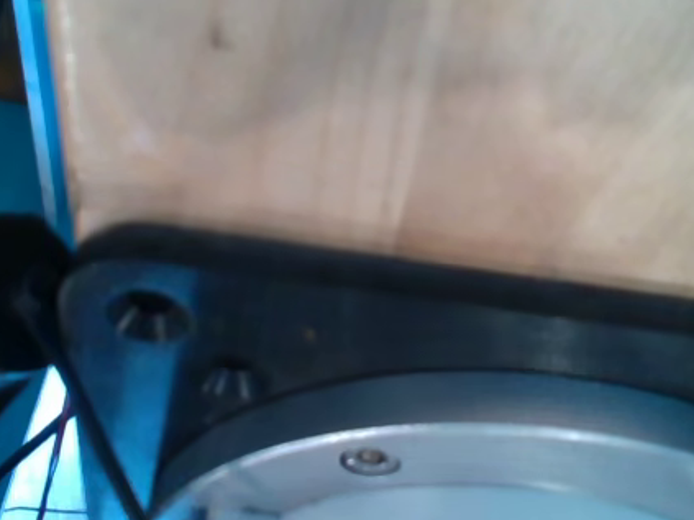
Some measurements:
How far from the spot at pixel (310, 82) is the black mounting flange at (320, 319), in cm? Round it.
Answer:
4 cm.
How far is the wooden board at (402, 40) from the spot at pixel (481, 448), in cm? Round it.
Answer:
6 cm.
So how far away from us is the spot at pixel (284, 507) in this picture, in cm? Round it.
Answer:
15 cm.
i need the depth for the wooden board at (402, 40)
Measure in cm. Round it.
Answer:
11 cm.
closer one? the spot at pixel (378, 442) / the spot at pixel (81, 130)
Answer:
The spot at pixel (81, 130).
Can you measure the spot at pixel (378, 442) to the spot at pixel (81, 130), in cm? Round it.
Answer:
6 cm.
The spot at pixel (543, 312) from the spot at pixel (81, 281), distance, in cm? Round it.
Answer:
6 cm.
